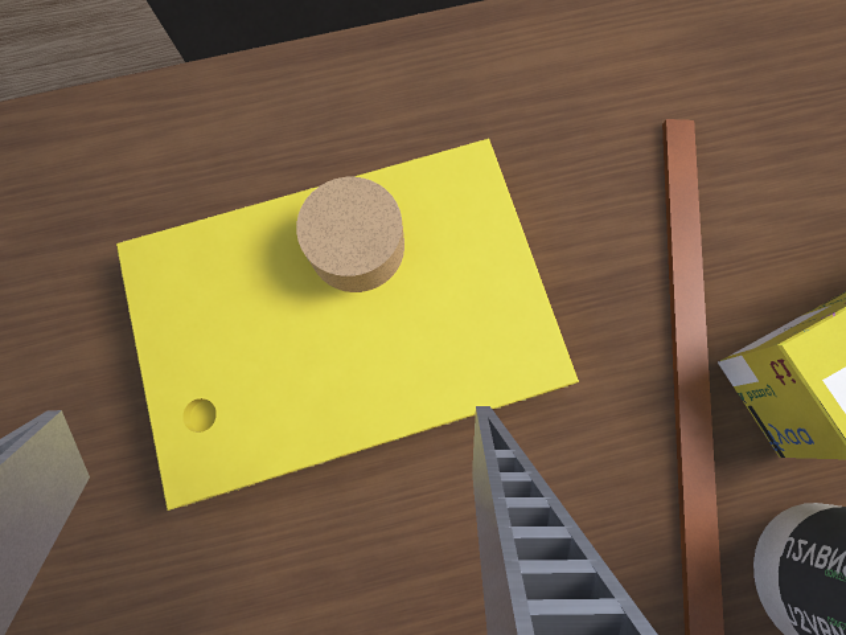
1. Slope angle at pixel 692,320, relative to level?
0 deg
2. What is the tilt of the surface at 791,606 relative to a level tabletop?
90 deg
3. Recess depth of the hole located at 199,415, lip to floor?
6 mm
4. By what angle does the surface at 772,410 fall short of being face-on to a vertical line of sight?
90 deg
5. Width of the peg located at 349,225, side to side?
37 mm
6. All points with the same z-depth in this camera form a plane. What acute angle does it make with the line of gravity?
77 deg
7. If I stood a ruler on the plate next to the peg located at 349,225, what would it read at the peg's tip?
21 mm
